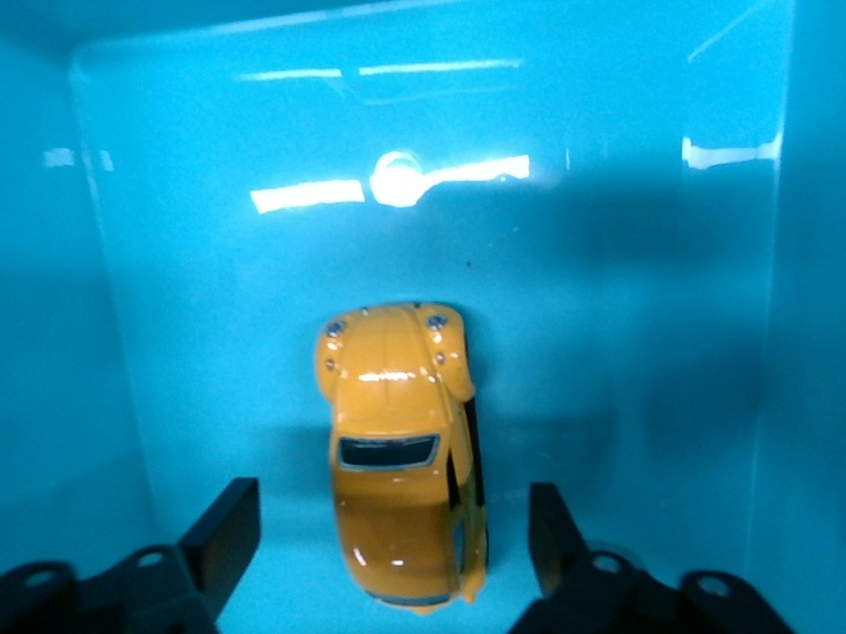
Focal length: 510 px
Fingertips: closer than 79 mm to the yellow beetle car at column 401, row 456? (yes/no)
yes
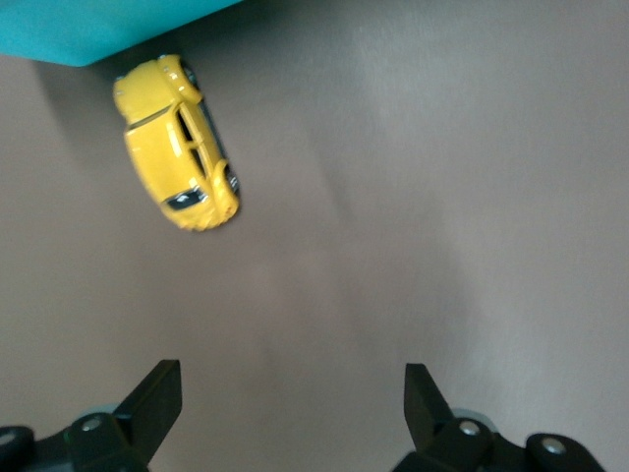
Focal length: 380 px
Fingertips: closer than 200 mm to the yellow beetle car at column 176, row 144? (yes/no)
yes
